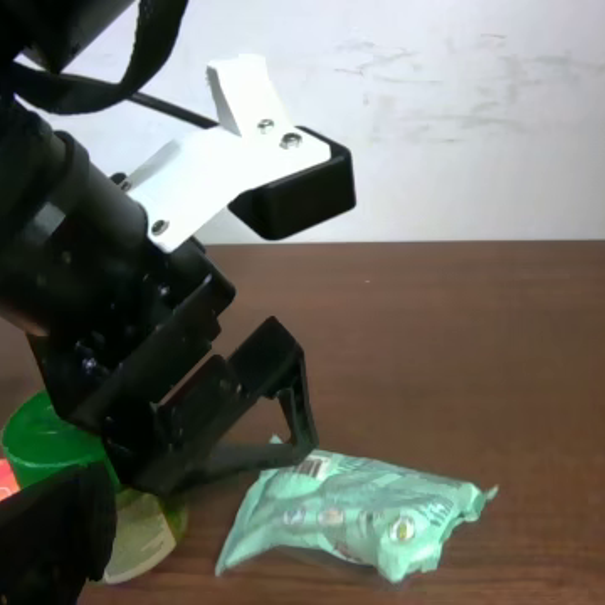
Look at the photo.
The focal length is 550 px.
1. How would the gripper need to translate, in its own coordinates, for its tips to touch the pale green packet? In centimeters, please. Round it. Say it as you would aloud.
zero centimetres to the right, twelve centimetres down and eleven centimetres forward
